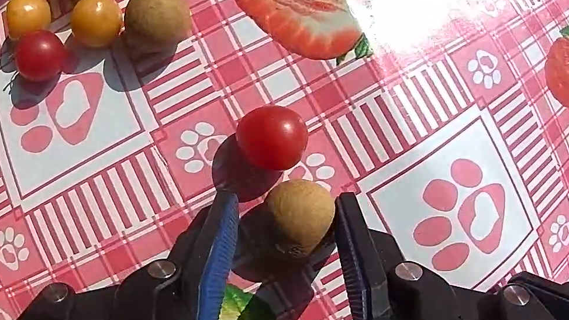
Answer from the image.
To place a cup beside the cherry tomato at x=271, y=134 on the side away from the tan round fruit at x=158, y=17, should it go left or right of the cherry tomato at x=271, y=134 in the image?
Right

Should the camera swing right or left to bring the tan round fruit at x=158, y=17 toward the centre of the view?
Left

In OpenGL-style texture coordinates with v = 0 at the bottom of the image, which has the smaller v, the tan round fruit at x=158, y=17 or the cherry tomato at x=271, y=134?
The cherry tomato

